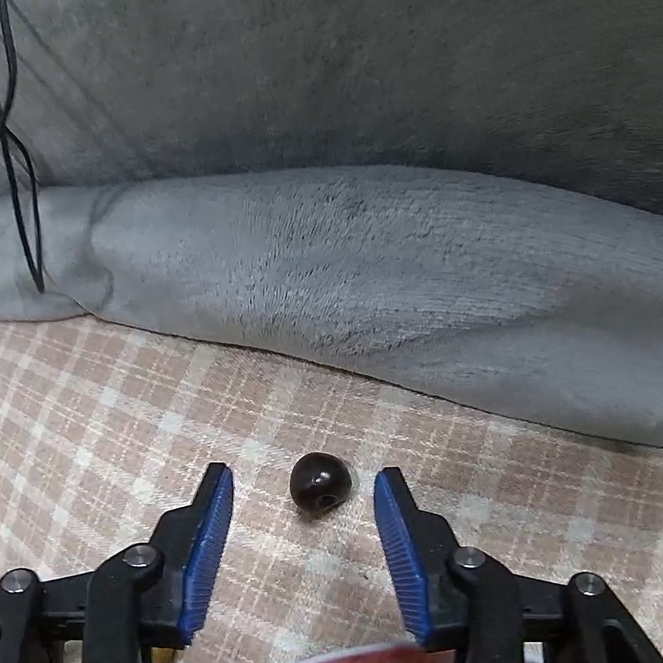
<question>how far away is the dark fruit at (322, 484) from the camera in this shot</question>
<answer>14.9 cm.</answer>
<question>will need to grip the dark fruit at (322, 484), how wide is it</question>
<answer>2.4 cm.</answer>
